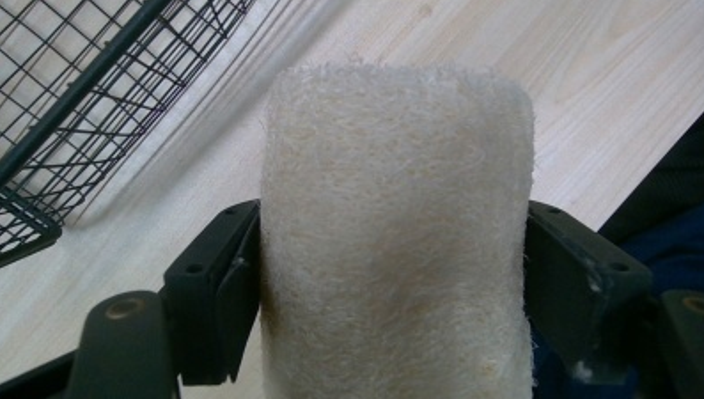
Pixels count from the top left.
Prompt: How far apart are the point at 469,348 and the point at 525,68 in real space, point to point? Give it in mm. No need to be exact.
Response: Taking depth into account, the point at 469,348 and the point at 525,68 are 164 mm apart.

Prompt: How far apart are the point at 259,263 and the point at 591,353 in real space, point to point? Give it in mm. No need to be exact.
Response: Taking depth into account, the point at 259,263 and the point at 591,353 are 67 mm apart.

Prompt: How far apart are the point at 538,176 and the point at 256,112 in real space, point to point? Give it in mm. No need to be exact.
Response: Taking depth into account, the point at 538,176 and the point at 256,112 are 146 mm apart.

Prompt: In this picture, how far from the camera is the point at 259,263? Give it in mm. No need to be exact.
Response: The point at 259,263 has a depth from the camera of 85 mm.

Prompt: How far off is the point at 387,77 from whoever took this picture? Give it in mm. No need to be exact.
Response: The photo places the point at 387,77 at a depth of 67 mm.

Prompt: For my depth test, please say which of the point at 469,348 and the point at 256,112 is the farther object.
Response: Checking the point at 469,348 against the point at 256,112, the farther from the camera turns out to be the point at 256,112.

